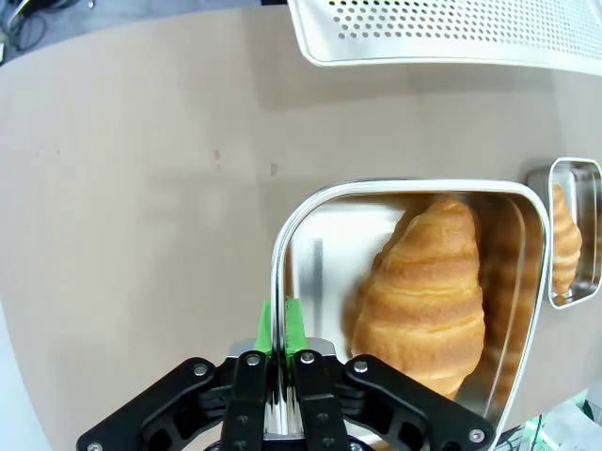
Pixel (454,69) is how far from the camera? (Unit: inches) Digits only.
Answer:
13.1
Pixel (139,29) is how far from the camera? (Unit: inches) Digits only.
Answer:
12.2
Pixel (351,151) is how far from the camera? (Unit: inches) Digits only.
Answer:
13.1
